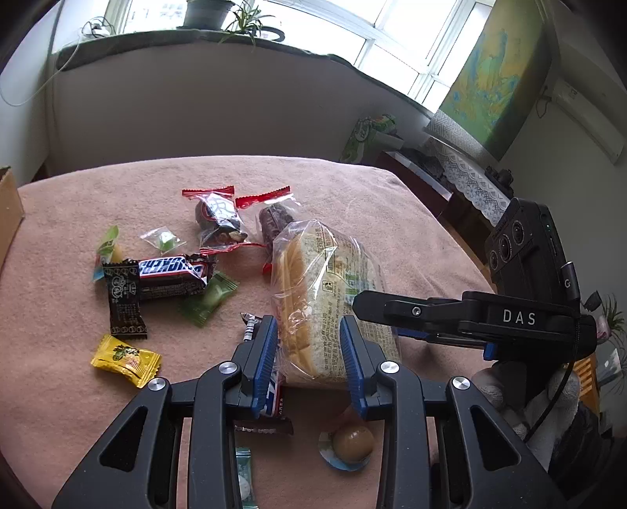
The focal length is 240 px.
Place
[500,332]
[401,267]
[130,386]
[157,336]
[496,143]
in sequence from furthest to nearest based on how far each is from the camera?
[496,143], [401,267], [157,336], [130,386], [500,332]

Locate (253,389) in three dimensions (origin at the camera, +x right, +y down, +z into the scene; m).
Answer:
(-0.019, 0.043, 0.071)

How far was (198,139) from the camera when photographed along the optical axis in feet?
2.020

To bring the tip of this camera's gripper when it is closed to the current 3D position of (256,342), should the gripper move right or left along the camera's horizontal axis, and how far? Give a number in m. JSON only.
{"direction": "left", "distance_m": 0.022}

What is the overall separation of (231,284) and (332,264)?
7.9 centimetres

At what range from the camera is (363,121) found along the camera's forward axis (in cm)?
82.1

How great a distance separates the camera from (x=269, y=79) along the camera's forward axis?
1.853 feet

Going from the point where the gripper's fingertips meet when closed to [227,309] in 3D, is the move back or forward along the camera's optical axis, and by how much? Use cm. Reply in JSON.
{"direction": "forward", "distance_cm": 3.3}

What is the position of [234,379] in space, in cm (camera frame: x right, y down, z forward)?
(-2.6, 4.1, 7.4)

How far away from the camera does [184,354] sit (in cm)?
13.0

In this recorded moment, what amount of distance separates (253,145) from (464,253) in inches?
27.77

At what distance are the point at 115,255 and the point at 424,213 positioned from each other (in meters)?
0.442

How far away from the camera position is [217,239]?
0.588 ft

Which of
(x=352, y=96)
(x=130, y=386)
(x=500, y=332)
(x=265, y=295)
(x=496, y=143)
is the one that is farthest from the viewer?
(x=496, y=143)

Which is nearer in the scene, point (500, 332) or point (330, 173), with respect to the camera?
point (500, 332)

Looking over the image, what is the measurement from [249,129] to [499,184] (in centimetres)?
132.0

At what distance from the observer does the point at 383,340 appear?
0.148 meters

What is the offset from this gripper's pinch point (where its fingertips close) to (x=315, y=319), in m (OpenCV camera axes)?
(0.004, -0.005, -0.011)

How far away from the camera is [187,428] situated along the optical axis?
4.00 inches

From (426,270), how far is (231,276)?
230 millimetres

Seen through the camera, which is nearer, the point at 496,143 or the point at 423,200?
the point at 423,200

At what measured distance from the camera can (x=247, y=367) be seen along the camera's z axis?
79 millimetres

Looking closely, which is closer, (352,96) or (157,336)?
(157,336)

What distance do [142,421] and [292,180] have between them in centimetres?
30.5

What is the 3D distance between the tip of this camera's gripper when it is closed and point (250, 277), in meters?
0.077

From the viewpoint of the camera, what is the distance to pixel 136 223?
0.178 metres

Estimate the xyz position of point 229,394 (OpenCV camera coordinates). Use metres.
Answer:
(-0.026, 0.045, 0.069)
